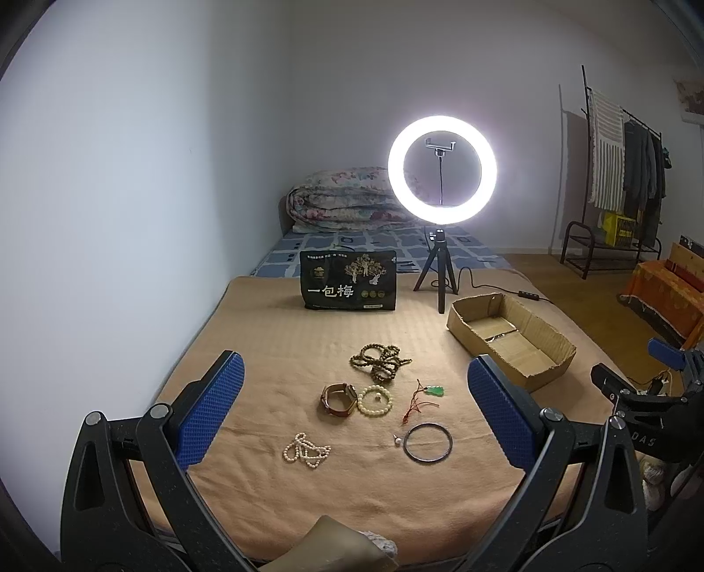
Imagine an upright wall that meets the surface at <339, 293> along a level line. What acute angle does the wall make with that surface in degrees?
~14 degrees
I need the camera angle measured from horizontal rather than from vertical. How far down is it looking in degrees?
~26 degrees
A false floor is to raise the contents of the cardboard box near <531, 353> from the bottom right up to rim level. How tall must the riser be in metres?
~0.057 metres
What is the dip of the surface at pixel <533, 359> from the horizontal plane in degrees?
~3 degrees
